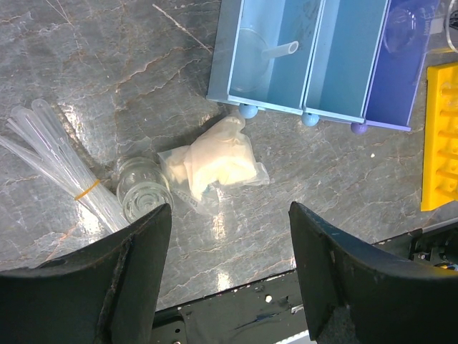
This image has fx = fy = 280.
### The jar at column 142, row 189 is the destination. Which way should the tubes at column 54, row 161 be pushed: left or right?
Right

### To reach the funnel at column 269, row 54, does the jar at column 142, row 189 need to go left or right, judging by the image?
Right

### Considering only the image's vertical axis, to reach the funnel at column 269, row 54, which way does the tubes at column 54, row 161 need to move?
Up

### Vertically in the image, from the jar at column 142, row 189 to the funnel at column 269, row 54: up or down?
Up

